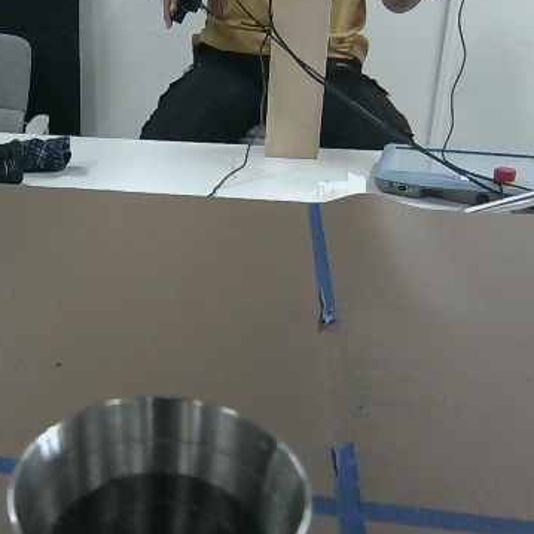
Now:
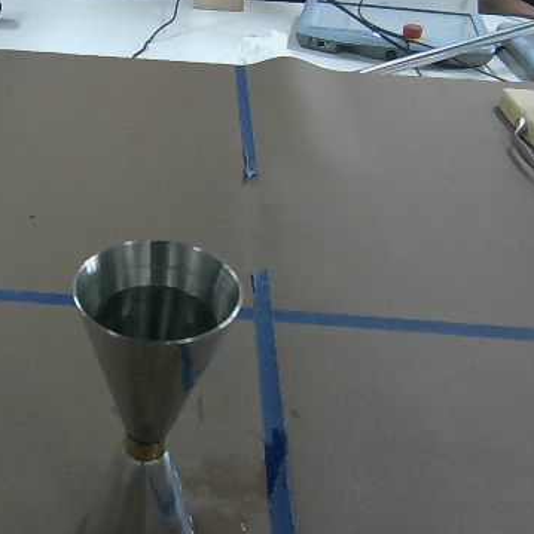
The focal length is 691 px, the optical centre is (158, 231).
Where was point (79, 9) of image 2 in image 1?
[150, 158]
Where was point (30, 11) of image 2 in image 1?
[100, 159]
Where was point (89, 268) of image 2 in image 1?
[47, 447]
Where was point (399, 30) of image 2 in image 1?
[489, 173]
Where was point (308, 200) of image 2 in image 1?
[403, 352]
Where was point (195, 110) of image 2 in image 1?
[262, 248]
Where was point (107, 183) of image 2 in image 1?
[154, 327]
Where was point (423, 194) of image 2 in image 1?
out of view
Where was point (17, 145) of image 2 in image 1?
[55, 282]
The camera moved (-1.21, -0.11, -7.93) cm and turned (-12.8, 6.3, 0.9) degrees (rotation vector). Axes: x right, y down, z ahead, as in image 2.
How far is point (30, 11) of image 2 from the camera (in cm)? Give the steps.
Same point in image 1: (100, 159)
Lens distortion: small
With the camera's turn undone = (100, 159) rotated by (12.8, -6.3, -0.9) degrees = (15, -5)
Disparity in y = -5 - 11 = -16 px
Pixels from centre = -5 - 231 = -236 px
Depth = (focal length · move down - pixels from centre · move ahead) / disparity = (691 · (-0.11) - (-236) · (-7.93)) / (-16) = (-76.01 - 1871.48) / (-16) = -1947.49 / (-16) = 121.7 cm
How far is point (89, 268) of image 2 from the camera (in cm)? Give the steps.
Same point in image 1: (47, 447)
Lens distortion: small
With the camera's turn undone = (47, 447) rotated by (12.8, -6.3, -0.9) degrees = (-24, 291)
Disparity in x = -24 - 89 = -113 px
Pixels from centre = -24 - 158 = -182 px
Depth = (focal length · move right - pixels from centre · move ahead) / disparity = (691 · (-1.21) - (-182) · (-7.93)) / (-113) = (-836.11 - 1443.26) / (-113) = -2279.37 / (-113) = 20.2 cm
